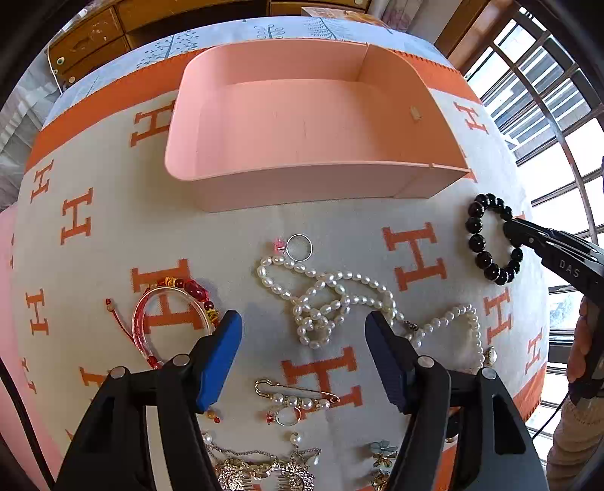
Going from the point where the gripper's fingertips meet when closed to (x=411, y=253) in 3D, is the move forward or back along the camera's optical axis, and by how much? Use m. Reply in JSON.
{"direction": "forward", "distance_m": 0.020}

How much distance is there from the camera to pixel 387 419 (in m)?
0.130

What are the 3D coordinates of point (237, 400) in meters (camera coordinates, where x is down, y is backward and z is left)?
(0.091, -0.123, 0.040)

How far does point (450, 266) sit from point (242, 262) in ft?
0.499

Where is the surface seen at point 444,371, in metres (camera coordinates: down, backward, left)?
(0.040, -0.062, -0.050)

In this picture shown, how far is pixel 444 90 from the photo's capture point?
0.195m

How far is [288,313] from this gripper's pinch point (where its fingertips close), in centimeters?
0.9

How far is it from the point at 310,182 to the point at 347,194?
3.3 cm

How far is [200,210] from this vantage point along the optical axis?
0.459ft

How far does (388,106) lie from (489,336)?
0.224 m

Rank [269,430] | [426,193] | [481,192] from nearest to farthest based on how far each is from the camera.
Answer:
[269,430] < [426,193] < [481,192]

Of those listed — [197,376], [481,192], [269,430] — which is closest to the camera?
[197,376]

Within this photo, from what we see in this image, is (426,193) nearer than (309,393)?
No

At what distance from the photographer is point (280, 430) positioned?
4.81 inches

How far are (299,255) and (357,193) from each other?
0.180 ft

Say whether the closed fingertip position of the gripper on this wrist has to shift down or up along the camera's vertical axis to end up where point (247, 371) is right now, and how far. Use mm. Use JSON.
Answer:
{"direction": "down", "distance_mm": 36}

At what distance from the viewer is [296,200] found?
0.468ft

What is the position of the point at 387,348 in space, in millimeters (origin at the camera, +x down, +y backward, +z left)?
(35, -80, -34)

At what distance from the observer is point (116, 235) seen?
0.426 feet

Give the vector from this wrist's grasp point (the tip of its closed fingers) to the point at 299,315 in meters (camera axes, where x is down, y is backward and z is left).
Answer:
(0.001, -0.005, 0.000)

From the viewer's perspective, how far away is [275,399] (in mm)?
125

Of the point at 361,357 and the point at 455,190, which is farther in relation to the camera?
the point at 455,190

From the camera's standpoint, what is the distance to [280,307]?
0.446ft

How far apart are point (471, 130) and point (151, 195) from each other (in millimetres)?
328

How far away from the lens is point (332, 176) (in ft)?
0.379
